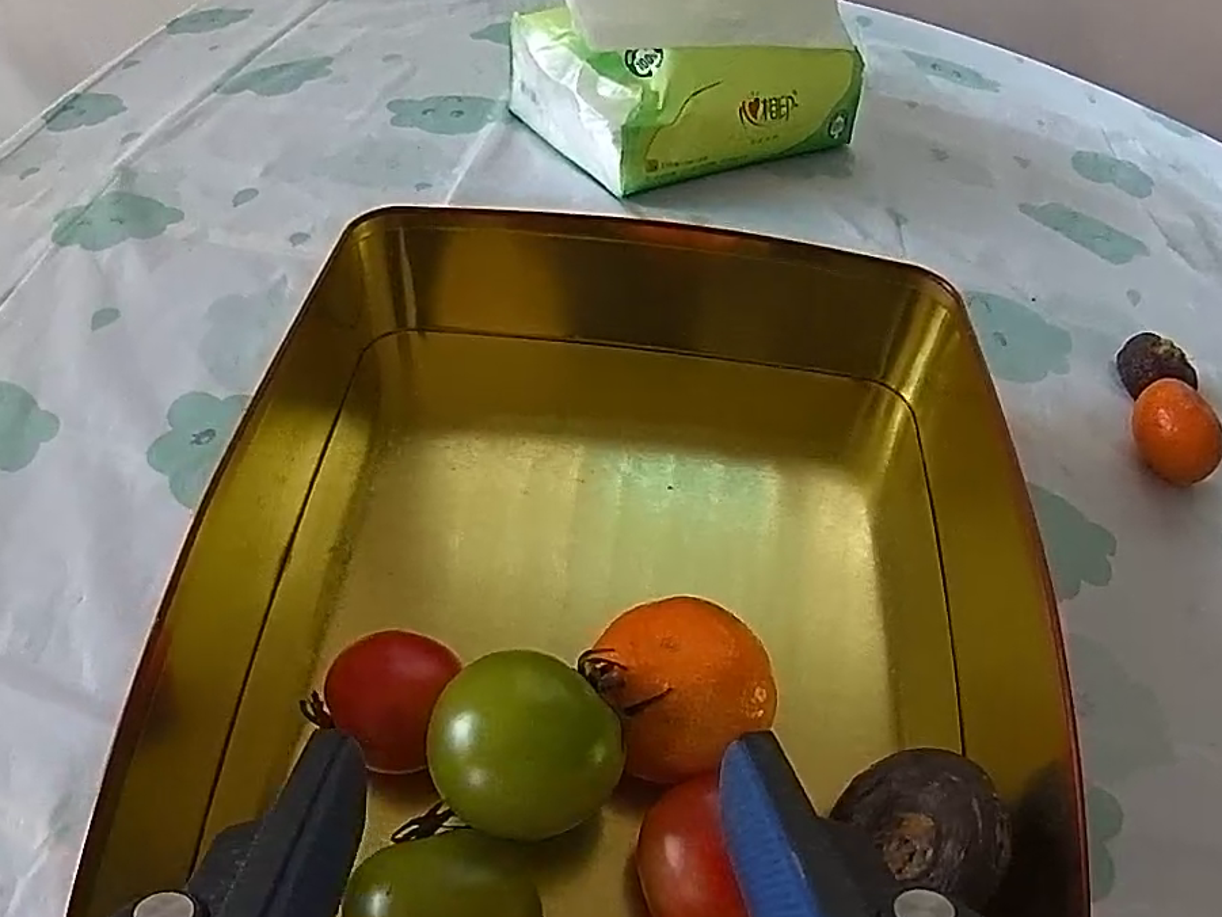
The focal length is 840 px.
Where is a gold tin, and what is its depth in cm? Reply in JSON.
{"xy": [644, 293], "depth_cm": 23.6}
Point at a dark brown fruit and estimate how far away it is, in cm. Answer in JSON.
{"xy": [925, 822], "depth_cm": 14.5}
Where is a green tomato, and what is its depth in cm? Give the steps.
Position in the image: (525, 744)
Edge pixels: (454, 676), (589, 821)
Apparent span = √((589 - 454)² + (821 - 676)²) = 198 px
Physical span ≈ 3.6 cm
Distance from the camera = focal length × physical span / apparent span = 840 × 3.6 / 198 = 15.3 cm
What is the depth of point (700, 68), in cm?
28.3
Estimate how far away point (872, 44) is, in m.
0.436
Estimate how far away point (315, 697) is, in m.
0.172
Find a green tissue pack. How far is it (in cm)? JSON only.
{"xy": [685, 76], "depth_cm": 28.2}
